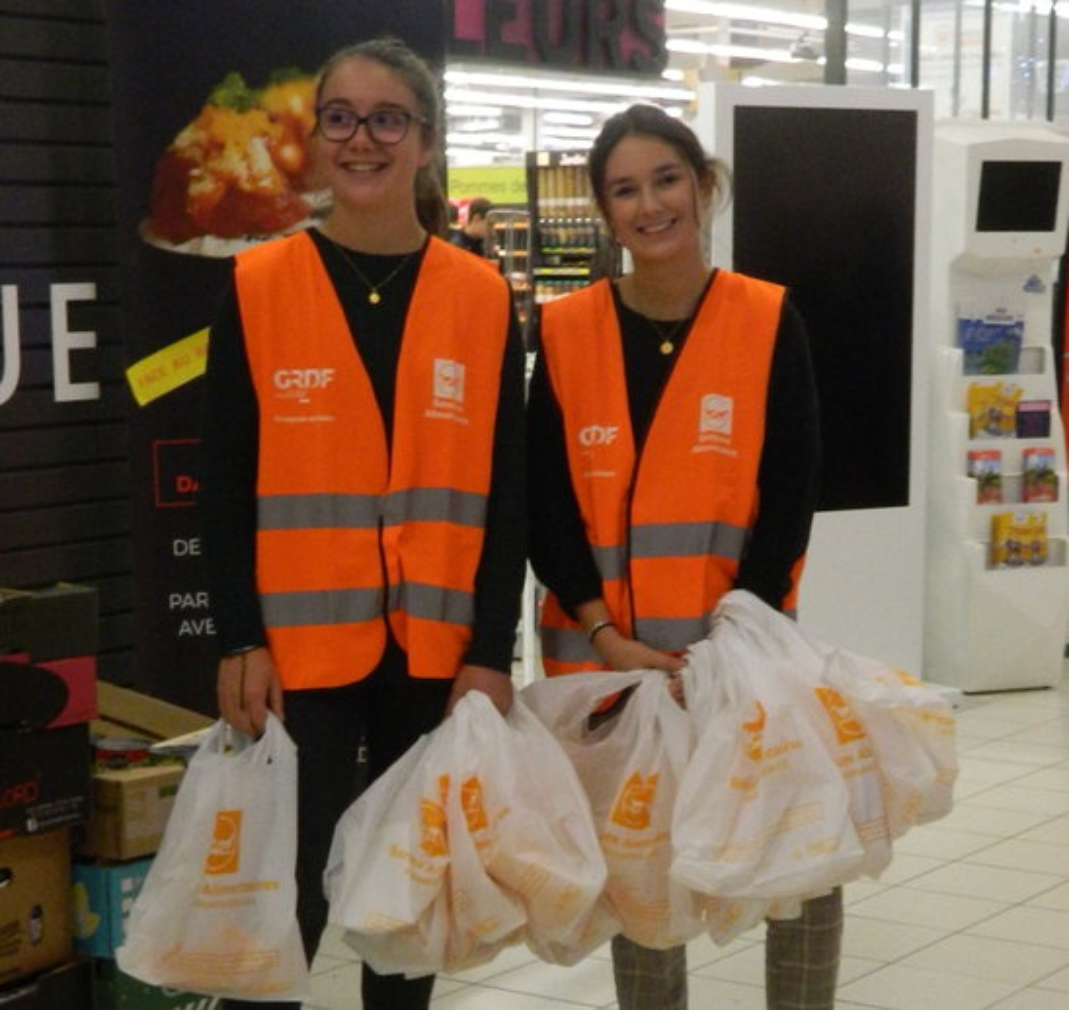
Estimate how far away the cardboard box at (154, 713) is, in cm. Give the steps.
Endpoints: (96, 685), (209, 724)
Actual size: about 22.6 cm
Size in the image = sqrt((209 - 96)^2 + (724 - 685)^2) = 120 px
Focal length: about 1930 px
Depth = focal length * actual size / size in the image = 1930 * 22.6 / 120 = 363.5 cm
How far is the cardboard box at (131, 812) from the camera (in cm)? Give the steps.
Endpoints: (81, 853), (183, 767)
Actual size: about 22.7 cm
Size in the image = sqrt((183 - 81)^2 + (853 - 767)^2) = 133 px
Depth = focal length * actual size / size in the image = 1930 * 22.7 / 133 = 329.4 cm
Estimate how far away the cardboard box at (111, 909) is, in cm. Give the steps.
Endpoints: (111, 865), (111, 960)
Actual size: about 16.3 cm
Size in the image = 960 - 865 = 95 px
Depth = focal length * actual size / size in the image = 1930 * 16.3 / 95 = 331.1 cm
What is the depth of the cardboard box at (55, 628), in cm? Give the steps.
Endpoints: (0, 623), (99, 623)
Actual size: about 16.3 cm
Size in the image = 99 - 0 = 99 px
Depth = focal length * actual size / size in the image = 1930 * 16.3 / 99 = 317.8 cm
